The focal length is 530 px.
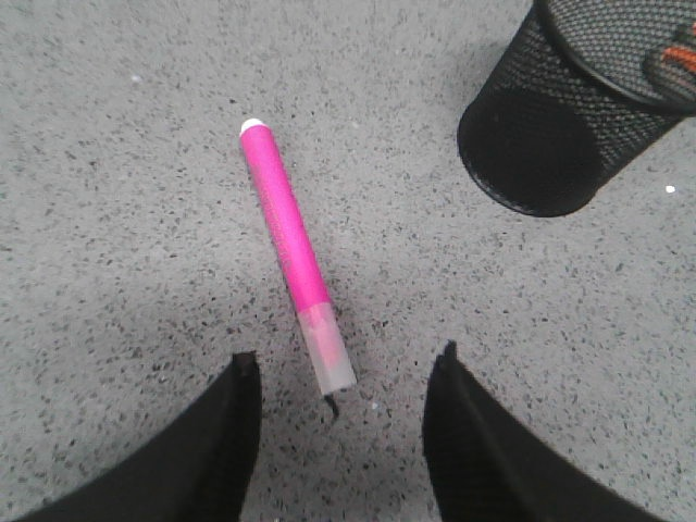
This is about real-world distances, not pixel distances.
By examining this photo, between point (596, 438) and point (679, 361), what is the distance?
0.062m

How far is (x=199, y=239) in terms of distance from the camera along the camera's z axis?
241 mm

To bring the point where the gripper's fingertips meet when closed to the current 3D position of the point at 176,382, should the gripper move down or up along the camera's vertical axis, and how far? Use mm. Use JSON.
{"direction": "down", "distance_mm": 24}

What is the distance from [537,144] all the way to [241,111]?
144 millimetres

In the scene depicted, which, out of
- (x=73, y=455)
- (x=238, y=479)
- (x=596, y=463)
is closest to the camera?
(x=238, y=479)

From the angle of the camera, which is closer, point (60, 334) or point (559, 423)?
point (60, 334)

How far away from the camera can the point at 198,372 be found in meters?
0.219

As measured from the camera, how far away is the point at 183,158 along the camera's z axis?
10.07 inches

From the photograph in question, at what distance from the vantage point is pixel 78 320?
0.218m

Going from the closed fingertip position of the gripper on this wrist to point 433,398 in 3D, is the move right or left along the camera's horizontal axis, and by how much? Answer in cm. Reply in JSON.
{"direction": "right", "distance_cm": 1.7}

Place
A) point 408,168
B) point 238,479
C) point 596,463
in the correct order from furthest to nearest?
point 408,168
point 596,463
point 238,479

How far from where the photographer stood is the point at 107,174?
0.806 feet

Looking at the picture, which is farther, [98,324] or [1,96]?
[1,96]

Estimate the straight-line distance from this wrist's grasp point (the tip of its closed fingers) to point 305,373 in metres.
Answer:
0.115

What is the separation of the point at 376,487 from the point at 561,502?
0.539ft

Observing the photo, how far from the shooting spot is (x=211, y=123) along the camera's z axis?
10.47 inches

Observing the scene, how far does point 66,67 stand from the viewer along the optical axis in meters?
0.264

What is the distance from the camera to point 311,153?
0.885 ft

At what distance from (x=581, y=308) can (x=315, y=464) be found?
0.478 ft

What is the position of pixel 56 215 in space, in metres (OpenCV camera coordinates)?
(-0.126, -0.010, 0.234)

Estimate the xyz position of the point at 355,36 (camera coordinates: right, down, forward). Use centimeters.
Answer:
(0.4, -11.5, 30.6)

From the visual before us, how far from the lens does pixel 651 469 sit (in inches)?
9.31

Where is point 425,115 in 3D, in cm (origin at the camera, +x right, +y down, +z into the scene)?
(4.2, -6.7, 29.2)

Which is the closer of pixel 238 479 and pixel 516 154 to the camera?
pixel 238 479

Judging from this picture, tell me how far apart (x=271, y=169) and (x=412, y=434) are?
131 mm

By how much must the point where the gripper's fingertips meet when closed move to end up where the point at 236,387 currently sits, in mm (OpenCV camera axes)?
(-19, -7, -22)

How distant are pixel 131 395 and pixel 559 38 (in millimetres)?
211
